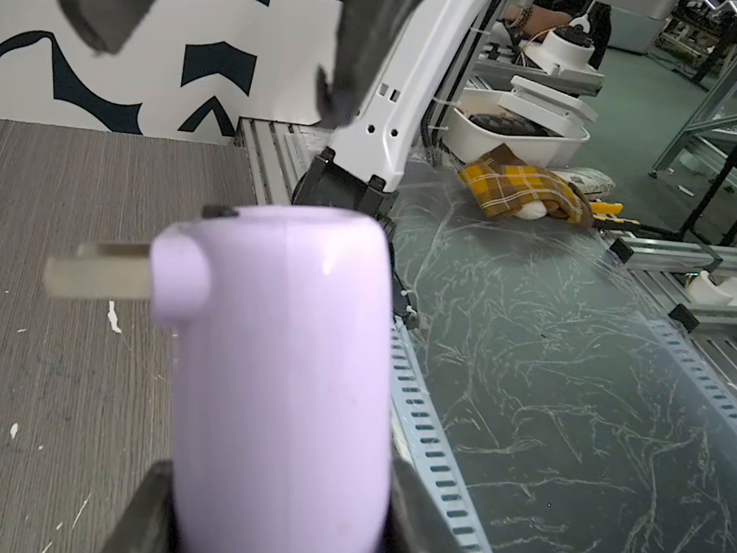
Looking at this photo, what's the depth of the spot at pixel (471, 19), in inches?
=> It's roughly 15.2 inches from the lens.
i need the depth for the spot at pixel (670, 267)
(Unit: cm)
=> Approximately 81.0 centimetres.
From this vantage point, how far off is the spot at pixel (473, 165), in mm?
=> Maybe 769 millimetres.
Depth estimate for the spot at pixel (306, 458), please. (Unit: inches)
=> The depth is 2.8 inches.
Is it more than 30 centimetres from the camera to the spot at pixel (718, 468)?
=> yes
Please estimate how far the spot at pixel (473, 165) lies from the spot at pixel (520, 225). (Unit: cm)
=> Around 10.3 centimetres.
